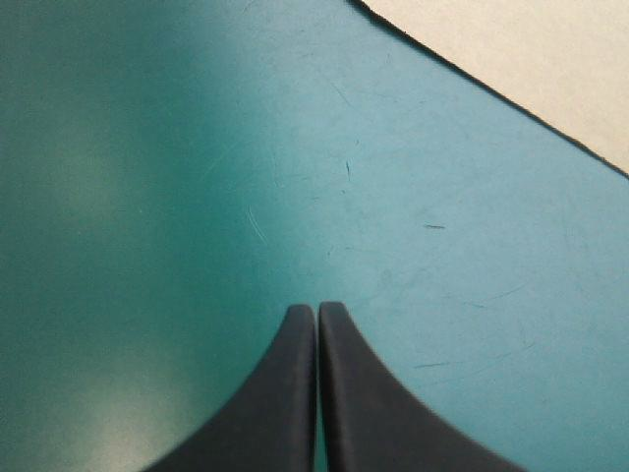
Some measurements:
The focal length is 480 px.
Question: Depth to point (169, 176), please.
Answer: ~249 mm

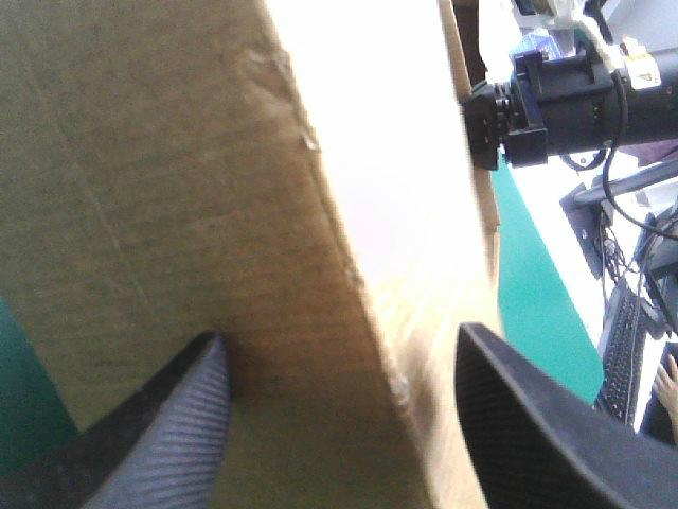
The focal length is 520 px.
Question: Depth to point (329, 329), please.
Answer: ~108 mm

